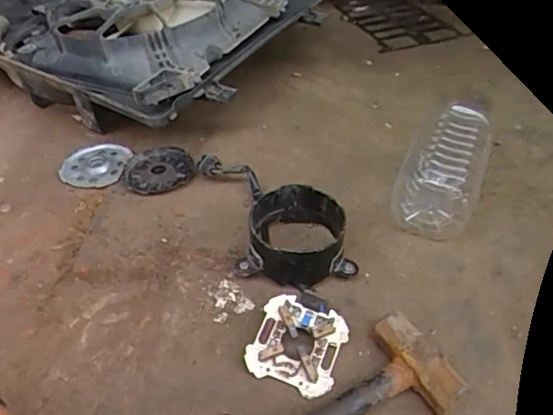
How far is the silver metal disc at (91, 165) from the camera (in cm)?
78.3
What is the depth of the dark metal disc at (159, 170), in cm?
75.1
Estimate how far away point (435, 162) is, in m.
0.608
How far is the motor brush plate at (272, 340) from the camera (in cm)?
51.8
